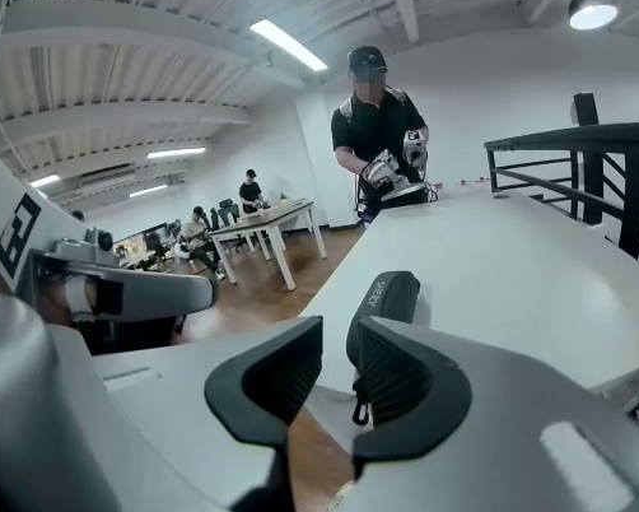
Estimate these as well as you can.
camera to the case seen at [387, 297] distance pls Answer: Its depth is about 21 cm.
Can you estimate how far the point at [219, 129] is from the case seen at [387, 297]? Answer: Roughly 539 cm in a straight line.
Distance of the point at [274, 187] from the lens? Answer: The camera is 382 cm from the point at [274, 187].
How much farther from the viewer is the point at [238, 177] than the point at [379, 293]? Answer: The point at [238, 177] is 397 cm farther back.
Taking the point at [261, 64] as the closer one, how much farther is the point at [227, 256]? Answer: It's 247 cm farther away.
